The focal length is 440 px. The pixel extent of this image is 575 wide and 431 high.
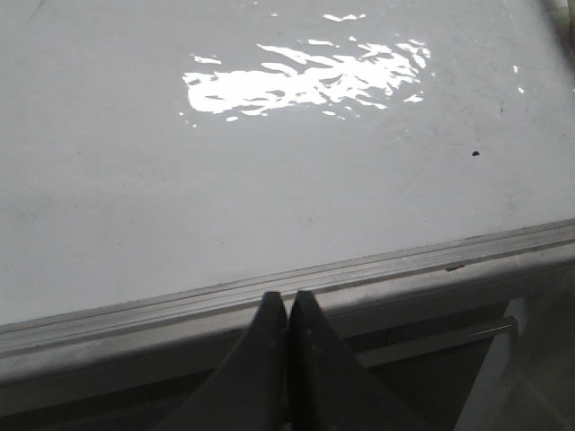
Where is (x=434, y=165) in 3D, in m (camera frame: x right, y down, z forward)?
(0.067, -0.015, 0.203)

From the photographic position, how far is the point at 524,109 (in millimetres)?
219

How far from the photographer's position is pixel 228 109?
190mm

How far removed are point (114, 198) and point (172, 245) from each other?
29 mm

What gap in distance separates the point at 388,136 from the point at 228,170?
7.5cm

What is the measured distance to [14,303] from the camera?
157mm

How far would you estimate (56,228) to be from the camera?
0.543ft

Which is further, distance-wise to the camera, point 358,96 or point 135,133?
point 358,96

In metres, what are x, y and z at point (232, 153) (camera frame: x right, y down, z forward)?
(-0.023, -0.018, 0.186)

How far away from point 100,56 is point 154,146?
0.045 m

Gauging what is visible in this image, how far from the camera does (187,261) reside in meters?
0.171

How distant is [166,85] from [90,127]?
0.035 m

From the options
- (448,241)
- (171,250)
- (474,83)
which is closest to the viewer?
(171,250)

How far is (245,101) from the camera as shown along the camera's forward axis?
19.3 centimetres

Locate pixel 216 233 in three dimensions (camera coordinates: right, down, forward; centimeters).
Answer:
(-2.9, 1.4, 17.6)

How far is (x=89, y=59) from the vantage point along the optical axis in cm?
18.3

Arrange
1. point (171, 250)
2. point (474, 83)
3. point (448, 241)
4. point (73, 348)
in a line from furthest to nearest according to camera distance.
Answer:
point (474, 83) > point (448, 241) > point (171, 250) > point (73, 348)

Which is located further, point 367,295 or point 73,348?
point 367,295

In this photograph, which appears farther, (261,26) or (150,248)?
(261,26)

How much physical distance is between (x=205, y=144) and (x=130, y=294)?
0.066 m

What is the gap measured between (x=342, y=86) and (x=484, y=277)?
0.103m

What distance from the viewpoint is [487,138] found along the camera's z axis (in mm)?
211

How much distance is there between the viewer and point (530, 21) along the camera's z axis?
0.232 m
